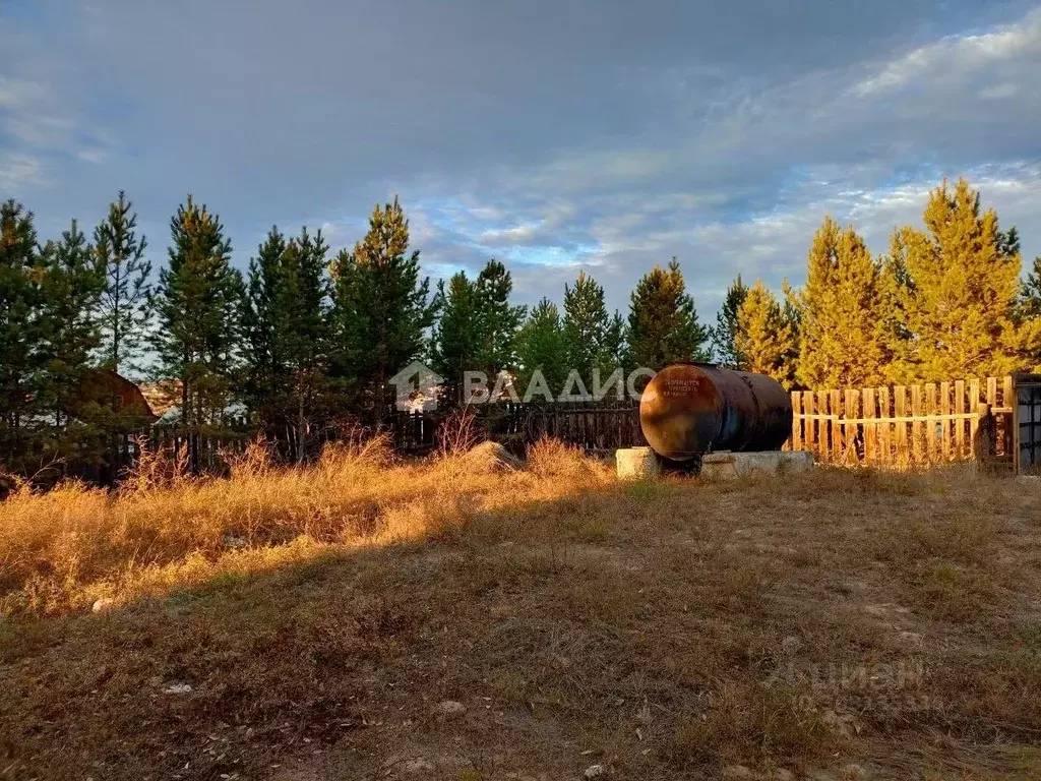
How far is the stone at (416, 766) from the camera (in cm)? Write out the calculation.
Edges: (402, 770), (435, 767)
True size ≈ 15.6 cm
Size in the image = √((435 - 402)² + (770 - 767)²) = 33 px
Focal length ≈ 670 px
Distance = focal length × true size / size in the image = 670 × 15.6 / 33 = 316.7 cm
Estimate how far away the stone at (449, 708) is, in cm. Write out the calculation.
Edges: (436, 711), (465, 706)
True size ≈ 16.6 cm
Size in the image = √((465 - 436)² + (711 - 706)²) = 29 px
Distance = focal length × true size / size in the image = 670 × 16.6 / 29 = 383.5 cm
